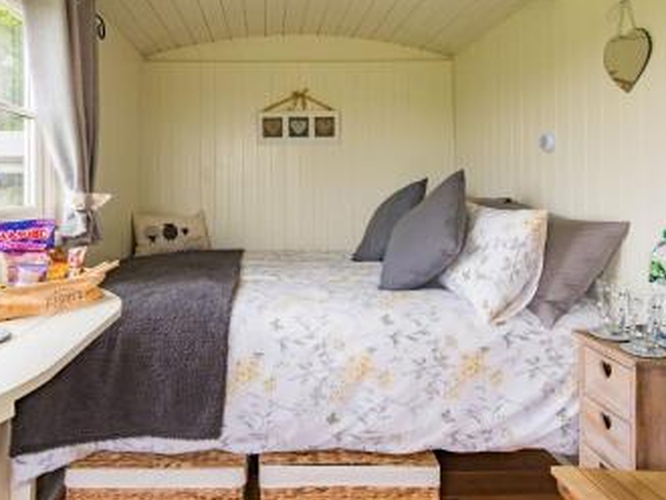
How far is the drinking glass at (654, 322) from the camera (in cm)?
147.4
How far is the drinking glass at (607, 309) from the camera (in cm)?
163.4
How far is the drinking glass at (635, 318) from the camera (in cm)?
158.9
